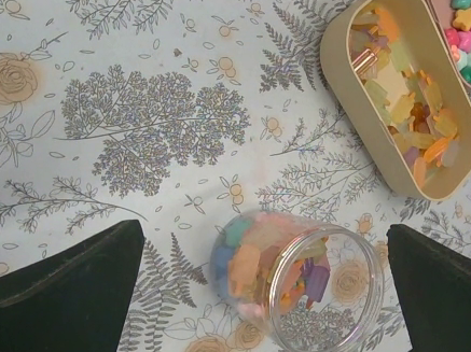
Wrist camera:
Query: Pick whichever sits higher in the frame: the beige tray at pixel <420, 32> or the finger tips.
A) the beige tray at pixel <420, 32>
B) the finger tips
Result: A
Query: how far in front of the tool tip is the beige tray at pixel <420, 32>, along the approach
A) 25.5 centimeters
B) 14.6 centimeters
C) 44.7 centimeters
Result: A
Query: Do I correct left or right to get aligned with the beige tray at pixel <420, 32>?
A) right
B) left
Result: A
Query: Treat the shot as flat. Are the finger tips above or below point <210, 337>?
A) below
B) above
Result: B
